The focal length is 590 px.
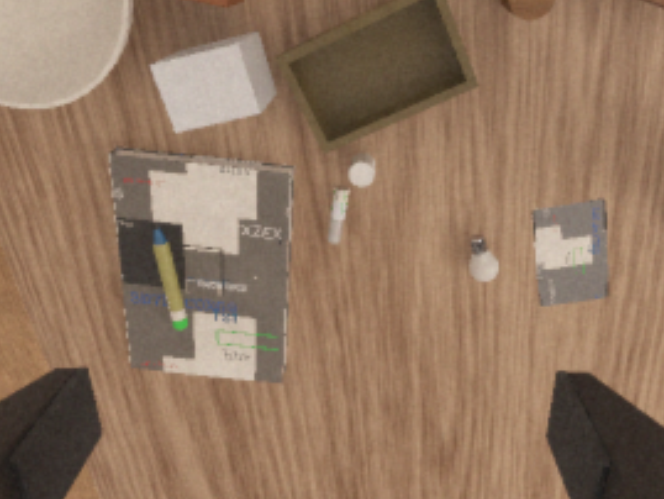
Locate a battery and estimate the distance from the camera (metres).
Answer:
[336, 213], 0.440 metres

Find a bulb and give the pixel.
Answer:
(482,260)

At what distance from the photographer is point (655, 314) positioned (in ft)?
1.52

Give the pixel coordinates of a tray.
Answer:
(378, 67)

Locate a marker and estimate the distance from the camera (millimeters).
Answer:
[169, 280], 460 millimeters

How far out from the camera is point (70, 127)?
0.44 m

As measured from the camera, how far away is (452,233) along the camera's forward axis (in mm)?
449

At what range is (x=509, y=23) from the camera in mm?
378

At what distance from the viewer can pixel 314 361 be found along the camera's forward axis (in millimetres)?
517

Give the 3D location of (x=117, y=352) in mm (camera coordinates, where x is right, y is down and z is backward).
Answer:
(-185, 89, -533)

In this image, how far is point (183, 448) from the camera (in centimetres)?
57.8

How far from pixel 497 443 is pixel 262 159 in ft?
1.09

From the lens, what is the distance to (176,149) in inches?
17.40

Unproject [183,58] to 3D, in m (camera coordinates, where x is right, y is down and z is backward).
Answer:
(-0.086, -0.112, -0.355)

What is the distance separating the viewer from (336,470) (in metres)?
0.57

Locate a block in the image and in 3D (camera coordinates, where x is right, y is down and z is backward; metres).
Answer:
(215, 82), at (-0.068, -0.099, -0.359)

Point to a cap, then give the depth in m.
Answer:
[361,169], 0.411 m
